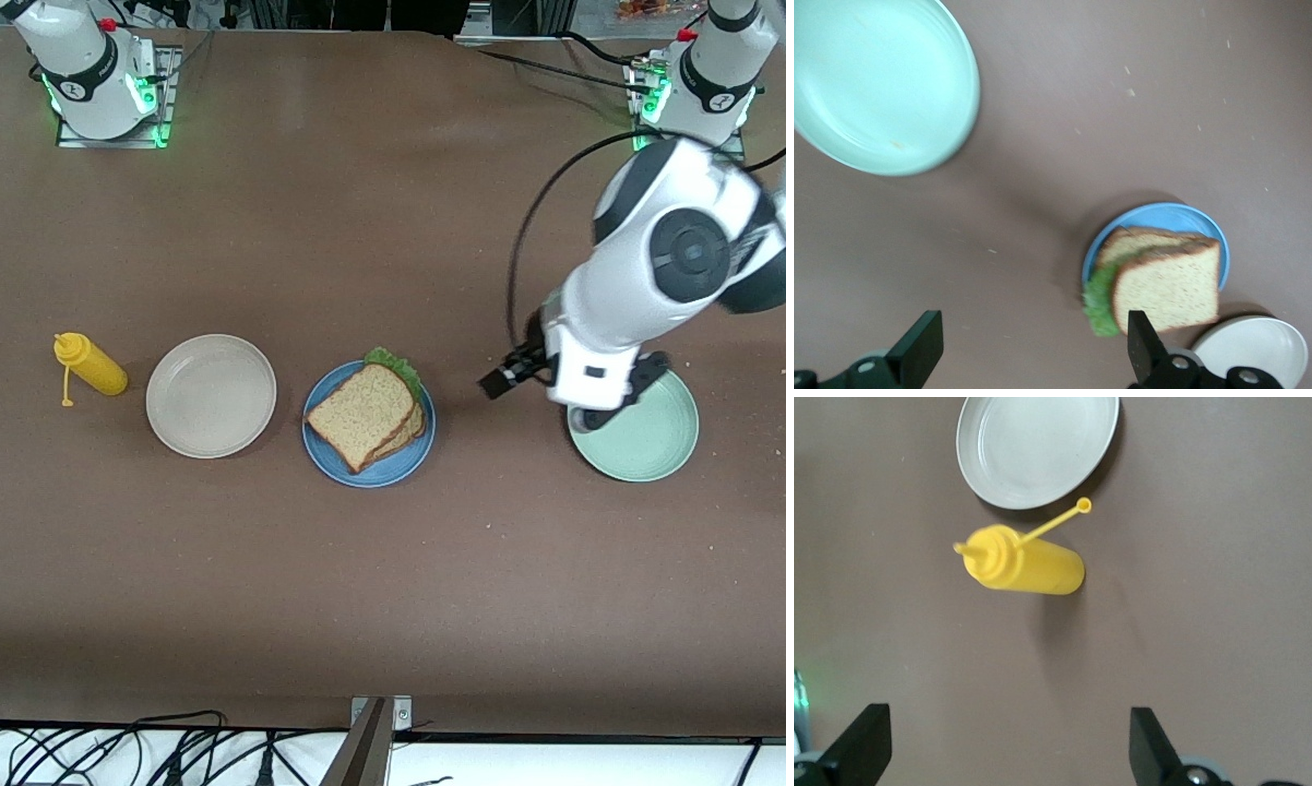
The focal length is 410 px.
the bottle at pixel [1022, 566] distance (gripper tips) (cm)	14.4
